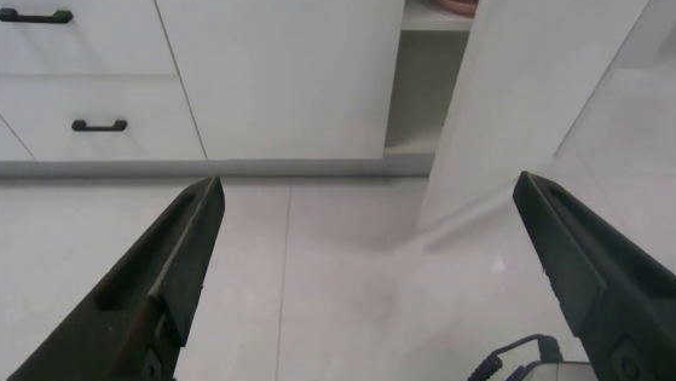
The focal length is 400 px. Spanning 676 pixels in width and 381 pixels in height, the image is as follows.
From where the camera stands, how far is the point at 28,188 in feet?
2.98

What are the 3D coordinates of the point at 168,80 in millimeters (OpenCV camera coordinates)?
(-299, -193, 699)

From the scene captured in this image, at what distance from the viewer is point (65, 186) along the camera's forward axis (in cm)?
91.2

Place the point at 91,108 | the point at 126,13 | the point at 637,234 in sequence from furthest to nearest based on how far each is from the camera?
the point at 637,234 > the point at 91,108 > the point at 126,13

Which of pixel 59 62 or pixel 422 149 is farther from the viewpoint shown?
pixel 422 149

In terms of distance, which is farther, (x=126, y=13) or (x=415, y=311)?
(x=415, y=311)

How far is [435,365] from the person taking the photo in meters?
0.68

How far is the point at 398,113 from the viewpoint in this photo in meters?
0.90

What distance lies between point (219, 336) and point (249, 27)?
0.53 metres

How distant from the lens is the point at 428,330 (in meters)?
0.72

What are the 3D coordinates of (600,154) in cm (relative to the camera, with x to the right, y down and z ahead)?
(74.7, -10.3, 110.5)

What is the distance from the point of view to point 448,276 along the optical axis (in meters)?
0.80

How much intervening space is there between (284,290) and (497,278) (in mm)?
434

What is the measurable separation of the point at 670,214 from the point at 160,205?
1245 mm

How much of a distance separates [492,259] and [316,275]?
0.38 meters

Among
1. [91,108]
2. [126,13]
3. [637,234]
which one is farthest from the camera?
[637,234]

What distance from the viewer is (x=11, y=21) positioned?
1.971 ft

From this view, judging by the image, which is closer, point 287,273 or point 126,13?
point 126,13

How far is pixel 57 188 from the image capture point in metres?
0.91

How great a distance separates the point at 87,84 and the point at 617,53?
0.92m

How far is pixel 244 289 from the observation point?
29.89 inches

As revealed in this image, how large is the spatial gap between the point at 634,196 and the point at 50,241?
4.564 ft

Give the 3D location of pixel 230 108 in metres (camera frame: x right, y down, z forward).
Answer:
(-0.203, -0.154, 0.747)
